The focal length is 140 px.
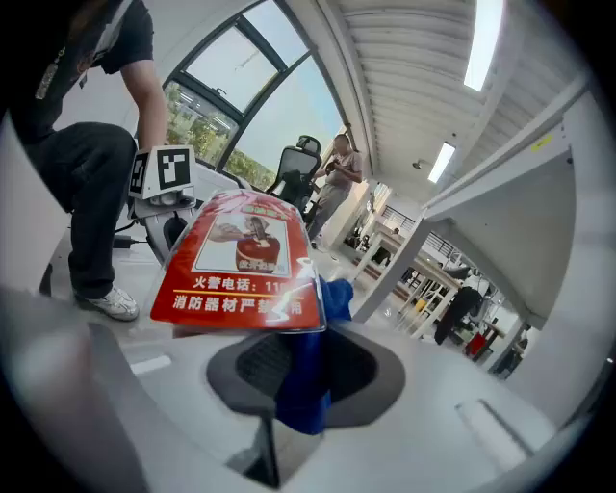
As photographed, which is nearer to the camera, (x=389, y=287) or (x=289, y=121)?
(x=389, y=287)

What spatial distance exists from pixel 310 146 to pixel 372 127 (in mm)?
2341

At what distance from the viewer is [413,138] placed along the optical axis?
6.853 feet

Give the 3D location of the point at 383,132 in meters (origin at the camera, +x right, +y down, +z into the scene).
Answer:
(1.624, -2.511, 2.486)

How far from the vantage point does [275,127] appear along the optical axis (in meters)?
1.77

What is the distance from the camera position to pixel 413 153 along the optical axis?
8.085 feet

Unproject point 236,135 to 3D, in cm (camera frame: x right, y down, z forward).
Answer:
(-87.1, -133.2, 137.0)

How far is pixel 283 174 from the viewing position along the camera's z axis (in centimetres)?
146.5

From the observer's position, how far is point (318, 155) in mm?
1338

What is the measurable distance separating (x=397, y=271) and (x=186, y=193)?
0.57m

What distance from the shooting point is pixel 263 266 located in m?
0.10

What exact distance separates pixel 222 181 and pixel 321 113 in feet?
7.19

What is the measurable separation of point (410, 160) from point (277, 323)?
4143 millimetres

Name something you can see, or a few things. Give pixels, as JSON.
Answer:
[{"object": "blue cloth", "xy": [308, 386]}]

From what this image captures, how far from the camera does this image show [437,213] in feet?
1.00

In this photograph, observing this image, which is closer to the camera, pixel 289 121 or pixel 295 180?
pixel 295 180

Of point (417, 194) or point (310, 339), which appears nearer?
point (310, 339)

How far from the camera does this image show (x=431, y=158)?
7.215 feet
